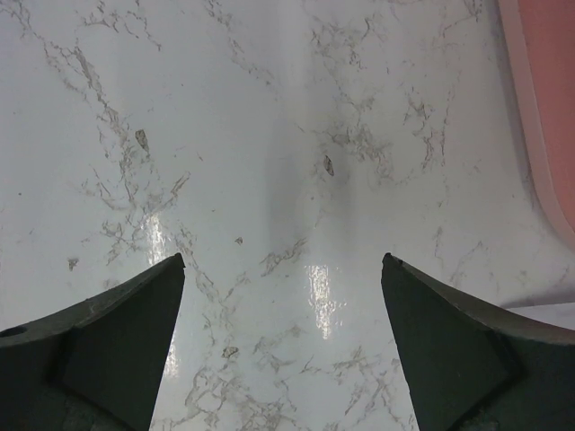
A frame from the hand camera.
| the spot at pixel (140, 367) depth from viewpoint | 10.5 cm |
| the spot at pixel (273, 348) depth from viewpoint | 25.3 cm |
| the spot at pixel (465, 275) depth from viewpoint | 25.0 cm |
